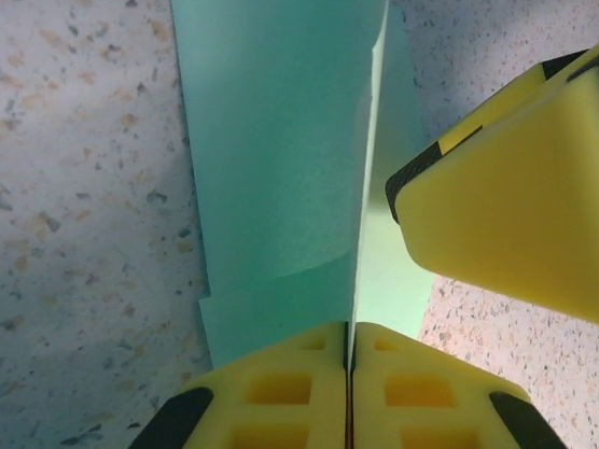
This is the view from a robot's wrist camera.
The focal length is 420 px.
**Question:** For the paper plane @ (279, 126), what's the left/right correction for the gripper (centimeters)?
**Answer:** Left: 2.2 centimeters

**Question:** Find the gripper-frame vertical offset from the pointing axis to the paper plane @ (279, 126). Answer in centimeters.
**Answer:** Up: 3.3 centimeters

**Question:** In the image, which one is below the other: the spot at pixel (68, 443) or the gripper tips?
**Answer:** The spot at pixel (68, 443)

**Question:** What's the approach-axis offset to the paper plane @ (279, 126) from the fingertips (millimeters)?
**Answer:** 53 millimeters

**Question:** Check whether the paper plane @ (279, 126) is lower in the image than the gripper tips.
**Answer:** No

